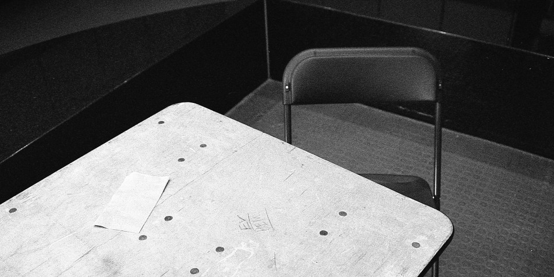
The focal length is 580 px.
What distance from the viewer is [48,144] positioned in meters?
2.14

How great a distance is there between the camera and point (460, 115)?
9.57 ft

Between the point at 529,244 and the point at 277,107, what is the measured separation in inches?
59.1

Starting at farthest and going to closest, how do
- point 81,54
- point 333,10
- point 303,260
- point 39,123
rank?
point 333,10 → point 81,54 → point 39,123 → point 303,260

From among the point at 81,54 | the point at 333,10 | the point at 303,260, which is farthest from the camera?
the point at 333,10

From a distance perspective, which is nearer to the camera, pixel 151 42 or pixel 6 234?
pixel 6 234

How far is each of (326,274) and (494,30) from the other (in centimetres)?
189

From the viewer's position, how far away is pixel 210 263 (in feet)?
3.95

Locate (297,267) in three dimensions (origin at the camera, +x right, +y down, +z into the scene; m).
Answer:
(0.04, 0.26, 1.19)

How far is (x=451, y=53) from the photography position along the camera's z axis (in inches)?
109

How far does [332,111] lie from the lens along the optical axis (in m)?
3.17

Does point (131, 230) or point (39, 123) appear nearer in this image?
point (131, 230)

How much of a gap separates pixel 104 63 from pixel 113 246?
1.42m

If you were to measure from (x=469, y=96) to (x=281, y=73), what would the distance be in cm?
110

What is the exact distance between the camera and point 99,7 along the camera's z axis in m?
2.90

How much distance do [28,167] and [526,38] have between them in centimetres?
213

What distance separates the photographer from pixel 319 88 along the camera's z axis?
1898 millimetres

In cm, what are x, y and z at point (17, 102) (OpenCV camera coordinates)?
(-98, -14, 220)

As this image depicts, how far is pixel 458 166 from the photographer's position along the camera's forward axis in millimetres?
2732

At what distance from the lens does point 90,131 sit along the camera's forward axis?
92.7 inches

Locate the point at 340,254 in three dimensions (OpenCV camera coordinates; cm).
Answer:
(13, 24, 122)

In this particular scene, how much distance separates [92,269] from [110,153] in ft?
1.43

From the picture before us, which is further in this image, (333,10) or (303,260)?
(333,10)
